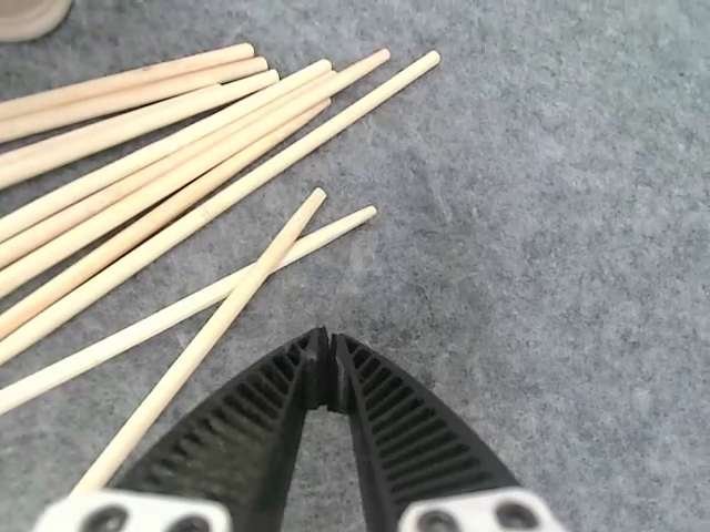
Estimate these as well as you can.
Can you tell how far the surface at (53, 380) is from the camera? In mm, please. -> 136 millimetres
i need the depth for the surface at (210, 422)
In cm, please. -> 9.5 centimetres
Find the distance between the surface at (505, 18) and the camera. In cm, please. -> 22.0 centimetres
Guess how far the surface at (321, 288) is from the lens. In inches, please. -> 6.5 inches
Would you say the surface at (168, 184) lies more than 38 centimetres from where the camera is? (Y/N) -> N
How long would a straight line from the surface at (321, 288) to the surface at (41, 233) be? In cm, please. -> 8.2 centimetres
